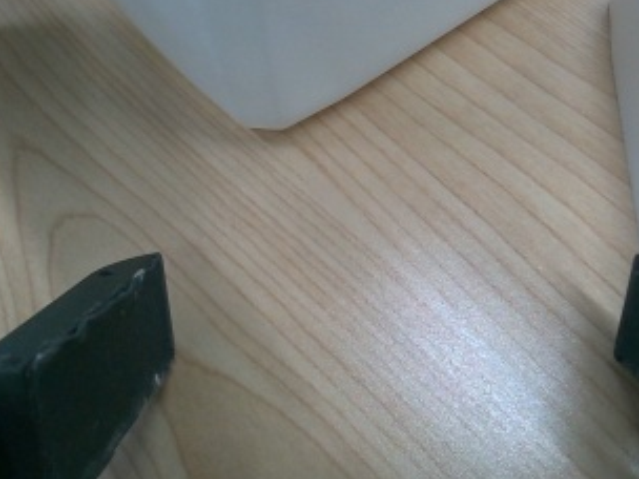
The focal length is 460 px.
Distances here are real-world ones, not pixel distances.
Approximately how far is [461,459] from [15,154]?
133 millimetres

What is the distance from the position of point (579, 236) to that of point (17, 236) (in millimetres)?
135

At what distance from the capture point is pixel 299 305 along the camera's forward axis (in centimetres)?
10.2

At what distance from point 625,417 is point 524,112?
0.080 meters

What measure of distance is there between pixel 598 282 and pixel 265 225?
0.078 metres

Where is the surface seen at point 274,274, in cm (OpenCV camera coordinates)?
(-1.0, 0.8, 10.6)

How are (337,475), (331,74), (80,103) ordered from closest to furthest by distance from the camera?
(337,475) → (331,74) → (80,103)

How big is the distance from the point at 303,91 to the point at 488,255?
5.8 cm

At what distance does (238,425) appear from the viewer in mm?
92

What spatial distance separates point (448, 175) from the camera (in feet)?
0.376

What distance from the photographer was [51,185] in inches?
4.81

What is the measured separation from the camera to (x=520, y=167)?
114mm

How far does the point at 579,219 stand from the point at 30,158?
0.142 m

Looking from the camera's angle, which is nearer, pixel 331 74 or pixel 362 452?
pixel 362 452

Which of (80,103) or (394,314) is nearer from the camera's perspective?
(394,314)

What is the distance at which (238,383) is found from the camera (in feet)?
0.313

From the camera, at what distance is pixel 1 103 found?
136 mm

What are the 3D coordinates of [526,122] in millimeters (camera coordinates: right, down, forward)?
(56, -32, 121)

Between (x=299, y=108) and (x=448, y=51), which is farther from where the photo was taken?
(x=448, y=51)

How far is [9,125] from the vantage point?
133 millimetres

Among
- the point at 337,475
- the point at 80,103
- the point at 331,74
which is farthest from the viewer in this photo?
the point at 80,103

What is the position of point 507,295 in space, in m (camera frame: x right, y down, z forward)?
(0.042, 0.012, 0.099)

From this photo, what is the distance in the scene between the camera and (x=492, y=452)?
8.5 centimetres
